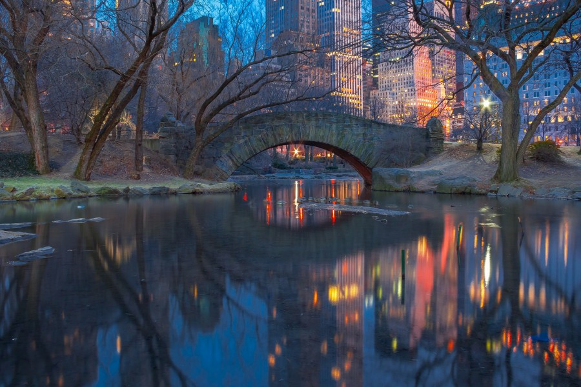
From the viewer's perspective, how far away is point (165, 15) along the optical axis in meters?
27.5

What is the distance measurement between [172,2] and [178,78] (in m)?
6.68

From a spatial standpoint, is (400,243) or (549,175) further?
(549,175)

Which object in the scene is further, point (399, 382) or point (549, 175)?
point (549, 175)

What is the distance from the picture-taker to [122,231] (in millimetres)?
11750

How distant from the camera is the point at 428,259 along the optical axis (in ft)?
28.0

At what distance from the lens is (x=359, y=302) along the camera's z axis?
6.06 meters

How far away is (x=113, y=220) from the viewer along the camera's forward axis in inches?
543

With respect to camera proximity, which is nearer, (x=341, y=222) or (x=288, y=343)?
(x=288, y=343)

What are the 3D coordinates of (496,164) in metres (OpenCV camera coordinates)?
(11.13, -1.55, 28.45)

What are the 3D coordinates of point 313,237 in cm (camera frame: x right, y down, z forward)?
(48, 92, 1097)

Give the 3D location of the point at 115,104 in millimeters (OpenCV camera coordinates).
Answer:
(-10981, -5561, 33031)

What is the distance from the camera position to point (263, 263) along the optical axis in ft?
27.0

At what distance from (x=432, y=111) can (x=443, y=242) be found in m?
12.9

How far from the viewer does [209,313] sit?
5629 millimetres

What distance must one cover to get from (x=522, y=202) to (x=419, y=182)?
7948 mm

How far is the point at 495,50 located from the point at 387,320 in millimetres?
16308

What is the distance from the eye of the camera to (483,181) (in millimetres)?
25344

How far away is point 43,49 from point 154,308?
1812cm

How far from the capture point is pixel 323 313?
5633mm

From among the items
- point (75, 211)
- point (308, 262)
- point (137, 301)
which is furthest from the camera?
point (75, 211)

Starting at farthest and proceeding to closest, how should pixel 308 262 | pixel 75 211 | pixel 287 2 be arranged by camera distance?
pixel 287 2
pixel 75 211
pixel 308 262

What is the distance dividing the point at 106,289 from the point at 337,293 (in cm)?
289
